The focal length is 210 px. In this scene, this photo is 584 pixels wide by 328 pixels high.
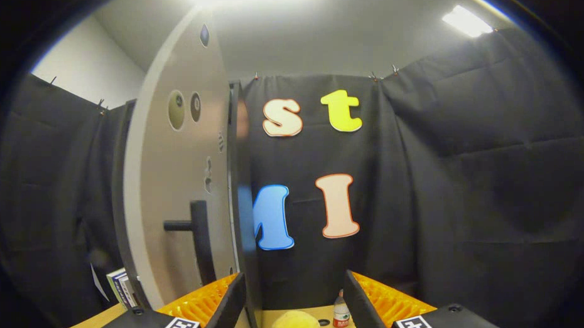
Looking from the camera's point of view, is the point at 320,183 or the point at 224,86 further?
the point at 320,183

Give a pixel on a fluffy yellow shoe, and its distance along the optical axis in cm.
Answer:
[296,327], 44.3 cm

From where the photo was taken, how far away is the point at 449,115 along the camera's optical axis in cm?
65.4

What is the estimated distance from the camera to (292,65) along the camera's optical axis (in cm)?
124.6

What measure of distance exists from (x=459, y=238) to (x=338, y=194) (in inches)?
22.63

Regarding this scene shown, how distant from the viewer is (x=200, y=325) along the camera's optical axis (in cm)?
6.0

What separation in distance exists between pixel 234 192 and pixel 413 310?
44.7cm

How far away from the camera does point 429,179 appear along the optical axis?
0.714 metres

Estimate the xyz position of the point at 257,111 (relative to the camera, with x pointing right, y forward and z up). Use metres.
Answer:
(-0.173, 1.014, 0.309)

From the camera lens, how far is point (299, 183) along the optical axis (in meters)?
0.907

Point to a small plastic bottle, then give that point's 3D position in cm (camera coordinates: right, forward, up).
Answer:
[340, 315], at (16.1, 48.7, -56.4)

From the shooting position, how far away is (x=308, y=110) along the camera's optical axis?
102.3 centimetres

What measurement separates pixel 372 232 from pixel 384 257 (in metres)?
0.147

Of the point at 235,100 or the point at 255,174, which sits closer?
the point at 235,100

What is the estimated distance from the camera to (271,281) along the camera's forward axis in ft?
2.517

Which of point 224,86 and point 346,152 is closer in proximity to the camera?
point 224,86

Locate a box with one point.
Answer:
(118, 288)

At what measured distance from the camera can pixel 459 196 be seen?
581 millimetres

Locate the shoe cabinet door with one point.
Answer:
[167, 199]

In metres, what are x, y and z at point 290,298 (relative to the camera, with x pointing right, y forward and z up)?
(-0.013, 0.746, -0.698)

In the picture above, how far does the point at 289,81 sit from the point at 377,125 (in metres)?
0.554
